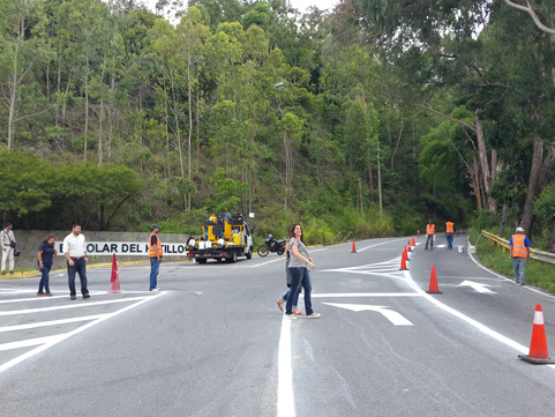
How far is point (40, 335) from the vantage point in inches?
343

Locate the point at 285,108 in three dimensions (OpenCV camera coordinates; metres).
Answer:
(0.88, -11.14, 58.38)

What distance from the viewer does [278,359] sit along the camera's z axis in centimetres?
689

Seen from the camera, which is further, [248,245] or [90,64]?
[90,64]

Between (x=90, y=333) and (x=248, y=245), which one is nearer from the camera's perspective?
(x=90, y=333)

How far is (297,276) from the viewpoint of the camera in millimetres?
9768

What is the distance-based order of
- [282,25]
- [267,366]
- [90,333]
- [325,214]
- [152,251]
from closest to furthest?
[267,366], [90,333], [152,251], [325,214], [282,25]

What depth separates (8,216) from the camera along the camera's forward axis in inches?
1205

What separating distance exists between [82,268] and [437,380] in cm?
923

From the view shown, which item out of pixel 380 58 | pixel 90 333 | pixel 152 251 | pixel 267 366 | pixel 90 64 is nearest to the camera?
pixel 267 366

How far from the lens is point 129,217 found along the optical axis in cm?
3685

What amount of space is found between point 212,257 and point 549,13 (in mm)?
17620

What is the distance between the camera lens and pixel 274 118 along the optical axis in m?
53.8

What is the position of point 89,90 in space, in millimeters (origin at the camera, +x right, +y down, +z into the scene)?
(-13075, -8177, 36263)

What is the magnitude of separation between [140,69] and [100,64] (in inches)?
377

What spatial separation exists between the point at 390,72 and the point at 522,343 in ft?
60.2

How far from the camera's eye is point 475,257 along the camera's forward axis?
3054 cm

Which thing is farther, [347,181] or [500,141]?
[347,181]

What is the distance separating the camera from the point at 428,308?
1138 centimetres

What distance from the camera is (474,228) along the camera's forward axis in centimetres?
5019

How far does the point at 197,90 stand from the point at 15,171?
19.1 meters

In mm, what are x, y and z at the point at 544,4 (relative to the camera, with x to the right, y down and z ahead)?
(7709, -5912, 15385)

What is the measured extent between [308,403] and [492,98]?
25.5 m
